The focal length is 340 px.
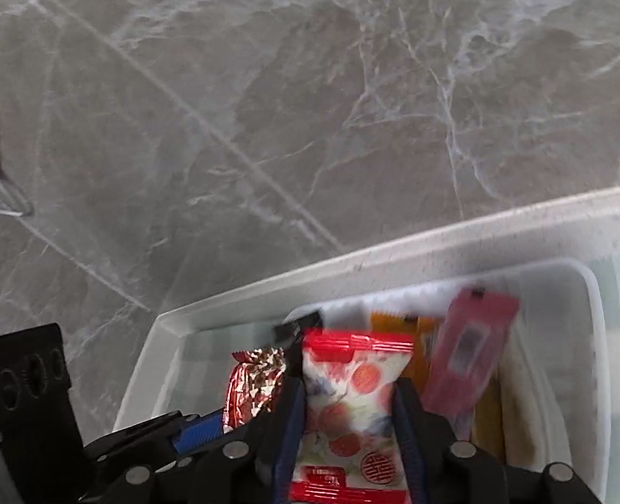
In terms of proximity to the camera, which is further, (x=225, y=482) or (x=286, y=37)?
(x=286, y=37)

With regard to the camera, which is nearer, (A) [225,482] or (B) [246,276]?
(A) [225,482]

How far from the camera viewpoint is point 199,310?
459mm

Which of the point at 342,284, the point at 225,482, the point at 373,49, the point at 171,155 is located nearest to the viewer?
the point at 225,482

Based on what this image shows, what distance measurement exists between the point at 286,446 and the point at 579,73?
0.194 meters

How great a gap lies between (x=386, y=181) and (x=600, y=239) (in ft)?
0.476

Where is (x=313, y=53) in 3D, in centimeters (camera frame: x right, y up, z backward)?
(-0.1, 10.2, -14.8)

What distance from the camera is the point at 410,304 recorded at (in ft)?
0.796

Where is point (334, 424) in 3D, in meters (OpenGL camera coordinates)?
(0.008, -0.060, -0.106)

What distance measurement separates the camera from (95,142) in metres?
0.241

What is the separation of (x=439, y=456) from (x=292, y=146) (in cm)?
18.4

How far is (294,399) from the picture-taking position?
9.8 centimetres

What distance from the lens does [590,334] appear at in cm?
12.9

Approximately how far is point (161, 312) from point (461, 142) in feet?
1.829

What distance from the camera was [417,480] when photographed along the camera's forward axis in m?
0.066

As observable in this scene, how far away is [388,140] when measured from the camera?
0.585 ft

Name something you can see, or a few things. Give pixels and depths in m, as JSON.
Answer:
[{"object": "pink packet", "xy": [470, 355], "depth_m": 0.111}, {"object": "tray", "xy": [598, 361], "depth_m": 0.115}]

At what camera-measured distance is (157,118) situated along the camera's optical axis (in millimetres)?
207
